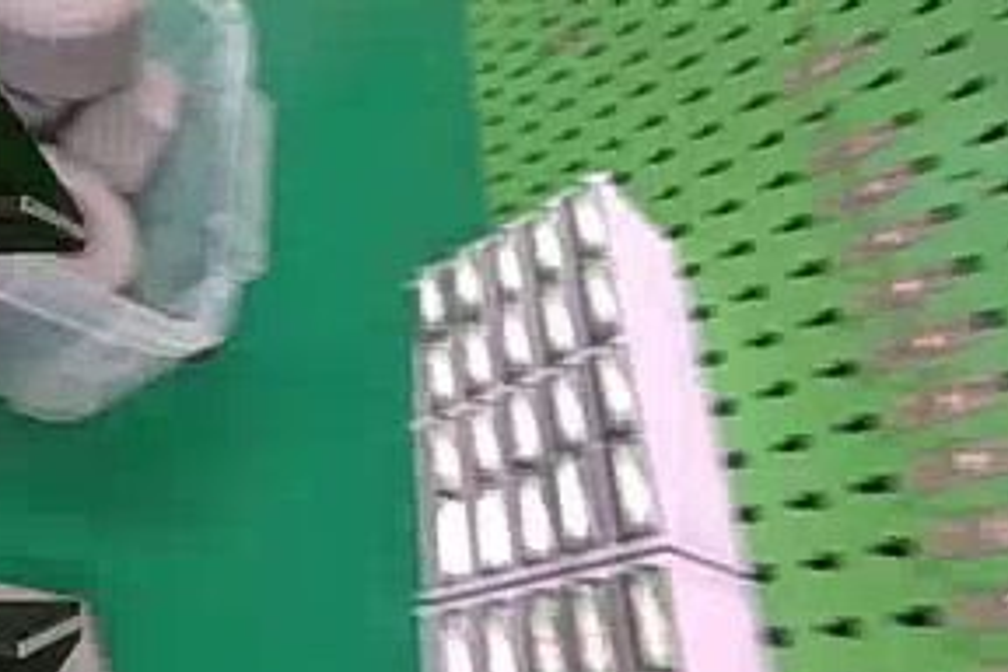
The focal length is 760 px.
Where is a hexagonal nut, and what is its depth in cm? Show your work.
Pixel: (120, 131)
Edge pixels: (93, 167), (179, 80)
Span in the image = sqrt((179 - 93)**2 + (167 - 80)**2) = 122 px
Actual span ~ 8.0 cm
Distance = focal length * actual span / span in the image = 760 * 8.0 / 122 = 49.8 cm
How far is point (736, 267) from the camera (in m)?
0.699
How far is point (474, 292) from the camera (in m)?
0.698
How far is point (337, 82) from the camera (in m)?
0.804
